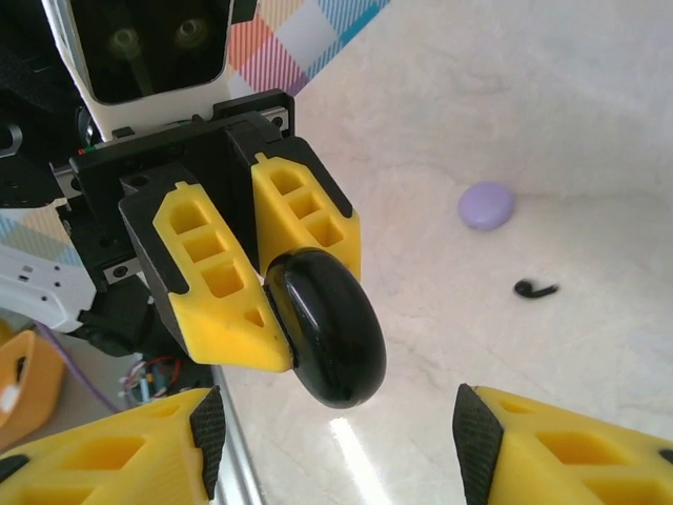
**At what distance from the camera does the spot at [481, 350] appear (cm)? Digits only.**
34.9

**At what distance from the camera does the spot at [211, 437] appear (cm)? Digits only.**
8.6

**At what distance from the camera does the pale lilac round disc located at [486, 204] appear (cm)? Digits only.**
38.7

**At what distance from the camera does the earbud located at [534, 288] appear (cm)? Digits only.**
34.8

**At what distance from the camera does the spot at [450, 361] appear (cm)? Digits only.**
35.9

